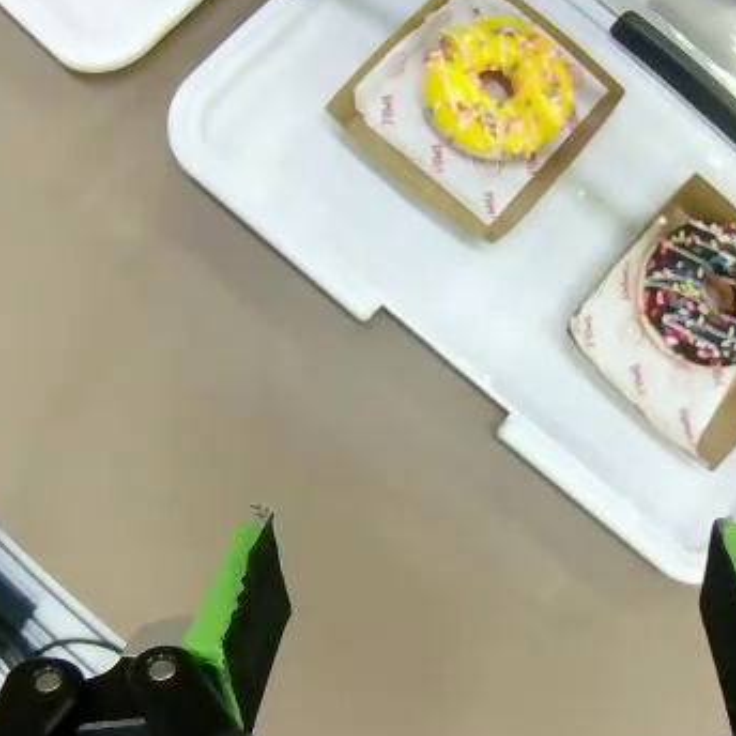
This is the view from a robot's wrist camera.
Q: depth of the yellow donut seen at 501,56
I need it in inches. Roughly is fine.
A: Estimated at 18 in.
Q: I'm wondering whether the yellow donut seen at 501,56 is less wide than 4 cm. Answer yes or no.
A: No.
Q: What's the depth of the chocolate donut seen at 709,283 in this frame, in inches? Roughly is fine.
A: It's 18 in away.
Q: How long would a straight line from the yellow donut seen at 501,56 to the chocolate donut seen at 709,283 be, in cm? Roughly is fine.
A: Looks like 19 cm.
